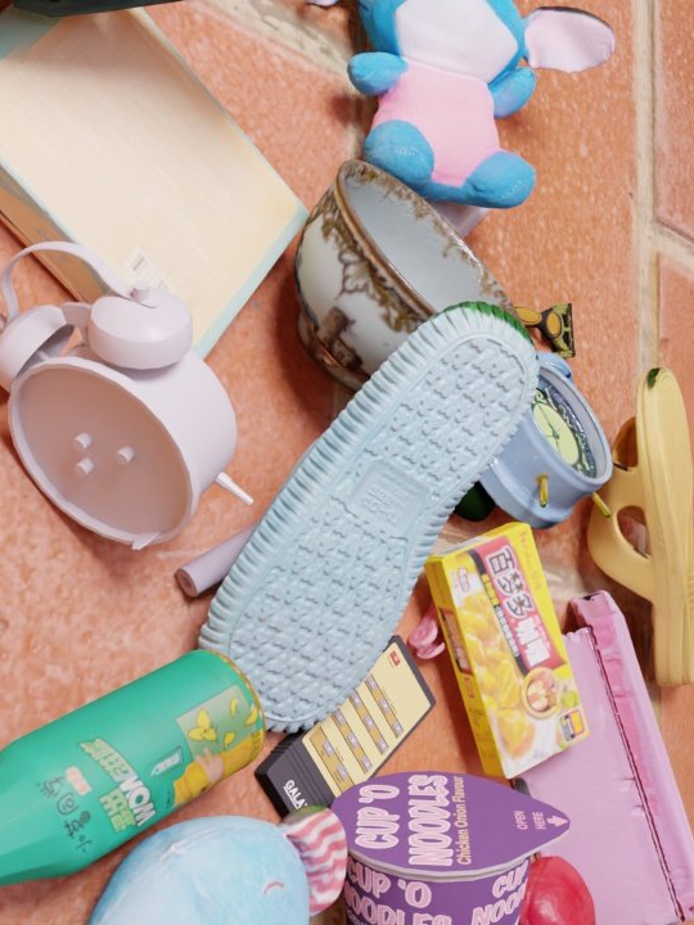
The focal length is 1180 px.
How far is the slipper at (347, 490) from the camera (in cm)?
66.0
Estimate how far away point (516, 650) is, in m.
0.764
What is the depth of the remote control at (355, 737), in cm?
71.8
